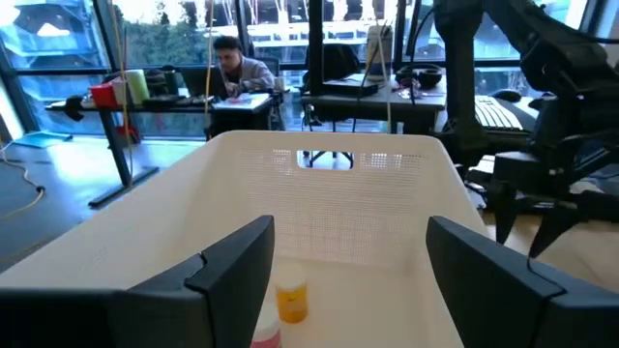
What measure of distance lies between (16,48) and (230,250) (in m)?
5.117

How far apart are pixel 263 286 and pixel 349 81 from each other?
3.432 feet

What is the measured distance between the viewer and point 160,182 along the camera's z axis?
31.2cm

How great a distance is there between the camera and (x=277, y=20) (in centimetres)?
304.4

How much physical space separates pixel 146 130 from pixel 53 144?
3.781 feet

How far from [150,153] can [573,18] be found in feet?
13.783

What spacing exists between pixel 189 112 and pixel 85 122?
2.635 m

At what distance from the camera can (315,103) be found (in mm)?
1003

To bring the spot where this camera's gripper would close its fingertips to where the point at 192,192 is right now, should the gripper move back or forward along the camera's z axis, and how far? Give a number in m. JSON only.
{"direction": "forward", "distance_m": 0.254}

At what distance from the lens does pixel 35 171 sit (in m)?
2.985

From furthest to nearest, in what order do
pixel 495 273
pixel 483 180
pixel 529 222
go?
pixel 529 222 → pixel 483 180 → pixel 495 273

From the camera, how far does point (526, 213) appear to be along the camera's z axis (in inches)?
24.33

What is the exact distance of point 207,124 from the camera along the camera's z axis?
1976 millimetres

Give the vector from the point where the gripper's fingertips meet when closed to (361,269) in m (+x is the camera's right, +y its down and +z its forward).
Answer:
(0.064, 0.121, 0.364)

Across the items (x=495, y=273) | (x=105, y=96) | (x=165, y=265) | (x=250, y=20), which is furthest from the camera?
(x=250, y=20)

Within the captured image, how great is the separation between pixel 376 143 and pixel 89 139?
14.267 feet

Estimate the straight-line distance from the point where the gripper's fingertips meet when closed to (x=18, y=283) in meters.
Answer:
0.211

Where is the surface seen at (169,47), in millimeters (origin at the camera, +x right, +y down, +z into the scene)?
(-1504, -1363, 3278)

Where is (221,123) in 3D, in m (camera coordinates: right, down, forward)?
(-0.577, -0.340, 1.978)

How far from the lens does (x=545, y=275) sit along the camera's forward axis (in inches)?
2.51

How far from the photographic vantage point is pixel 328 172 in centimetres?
43.2

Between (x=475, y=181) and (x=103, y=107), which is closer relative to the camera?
(x=475, y=181)

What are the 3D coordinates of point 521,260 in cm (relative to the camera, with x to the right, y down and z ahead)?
(4.8, 1.9, 7.1)

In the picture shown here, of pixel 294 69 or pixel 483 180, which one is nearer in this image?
pixel 483 180

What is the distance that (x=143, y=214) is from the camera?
0.951 ft

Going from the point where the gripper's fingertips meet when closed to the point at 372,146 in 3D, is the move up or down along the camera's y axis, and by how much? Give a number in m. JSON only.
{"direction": "up", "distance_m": 0.060}
